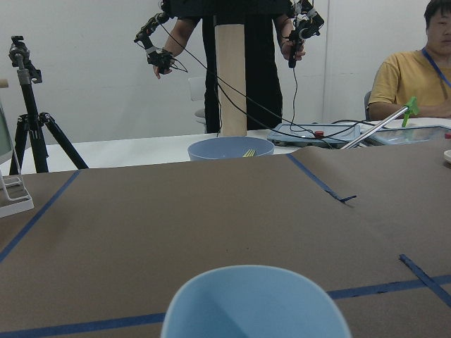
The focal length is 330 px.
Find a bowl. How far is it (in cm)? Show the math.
Location: (227, 147)
Opposite edges: (187, 150), (272, 144)
Span in the image = √((272 - 187)² + (150 - 144)²) = 85 px
Actual span ≈ 19.7 cm
Depth = focal length · actual span / span in the image = 330 · 19.7 / 85 = 76.5 cm
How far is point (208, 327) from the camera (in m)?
0.202
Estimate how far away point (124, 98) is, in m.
2.338
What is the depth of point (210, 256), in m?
0.332
